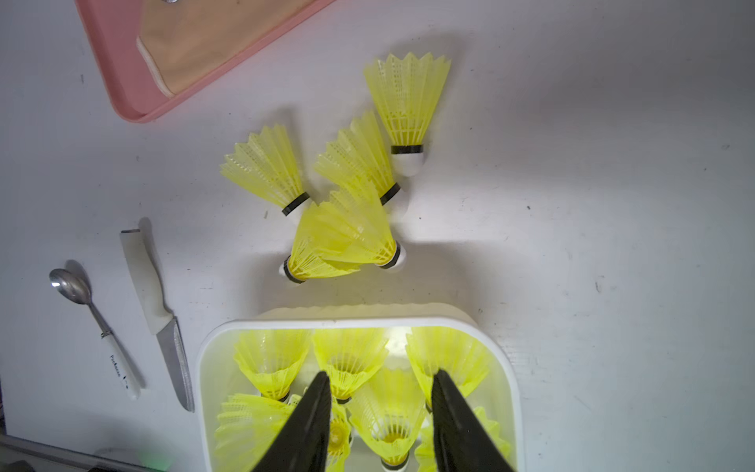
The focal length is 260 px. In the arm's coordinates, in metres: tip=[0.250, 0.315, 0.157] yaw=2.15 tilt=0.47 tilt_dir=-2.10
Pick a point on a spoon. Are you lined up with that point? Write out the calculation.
Spoon: at (72, 287)
Spot straight below the gripper: (413, 287)
Gap right in the picture ≈ -0.397 m
Gap up in the picture ≈ -0.019 m
Picture right, in the arm's axes = (cos(yaw), sin(yaw)) = (cos(2.15), sin(2.15)) = (-0.547, 0.837)
Picture up, in the arm's axes = (-sin(yaw), cos(yaw)) = (-0.837, -0.547)
Move = gap right × picture right + gap up × picture up = -0.397 × (-0.547, 0.837) + (-0.019) × (-0.837, -0.547) = (0.233, -0.322) m
Goal = tip + move = (0.250, 0.315) + (0.233, -0.322) = (0.483, -0.007) m
Length of the move = √(0.233² + (-0.322)²) = 0.397 m
Lined up (within 0.02 m)? 0.397 ≥ 0.02, so no
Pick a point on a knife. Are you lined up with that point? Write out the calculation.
Knife: at (157, 302)
Spot straight below the gripper: (413, 287)
Gap right in the picture ≈ -0.278 m
Gap up in the picture ≈ -0.029 m
Picture right, in the arm's axes = (cos(yaw), sin(yaw)) = (cos(2.15), sin(2.15)) = (-0.547, 0.837)
Picture up, in the arm's axes = (-sin(yaw), cos(yaw)) = (-0.837, -0.547)
Move = gap right × picture right + gap up × picture up = -0.278 × (-0.547, 0.837) + (-0.029) × (-0.837, -0.547) = (0.176, -0.217) m
Goal = tip + move = (0.250, 0.315) + (0.176, -0.217) = (0.426, 0.098) m
Length of the move = √(0.176² + (-0.217)²) = 0.279 m
Lined up (within 0.02 m)? 0.279 ≥ 0.02, so no
